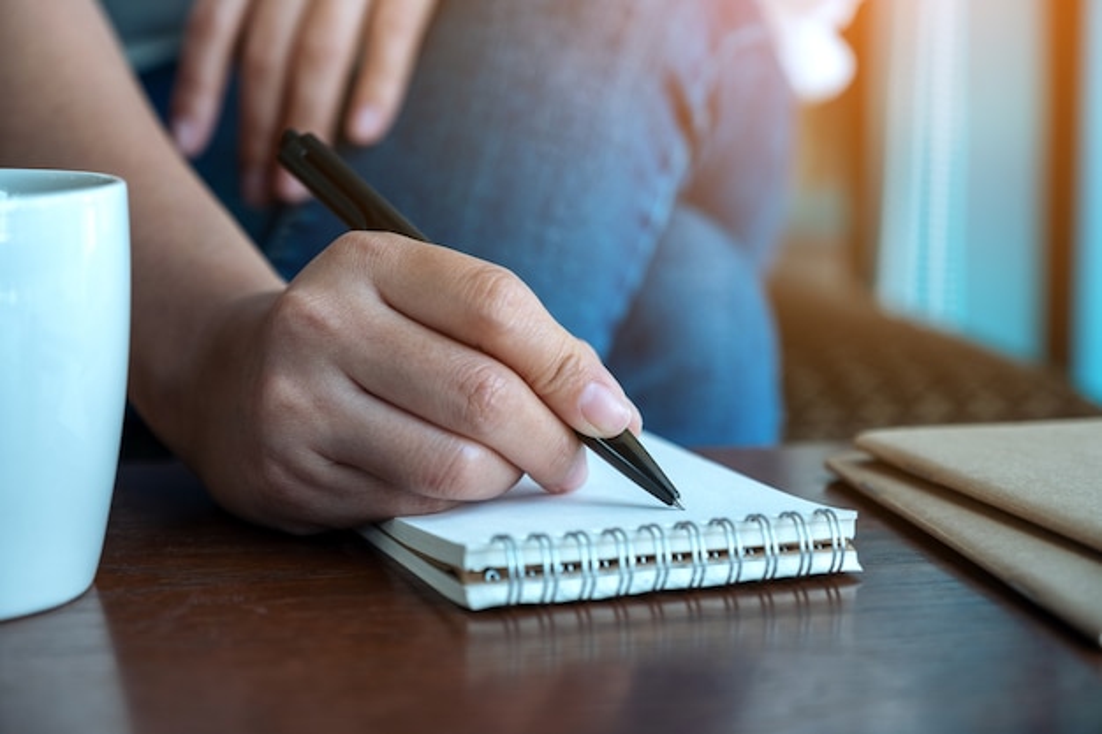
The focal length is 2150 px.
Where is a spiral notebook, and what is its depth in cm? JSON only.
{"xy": [622, 537], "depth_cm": 47.8}
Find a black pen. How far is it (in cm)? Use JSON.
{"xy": [388, 219], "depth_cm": 55.2}
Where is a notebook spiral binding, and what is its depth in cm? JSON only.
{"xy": [661, 555], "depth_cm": 48.0}
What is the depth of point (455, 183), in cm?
70.9
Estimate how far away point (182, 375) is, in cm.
56.8
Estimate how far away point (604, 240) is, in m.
0.708
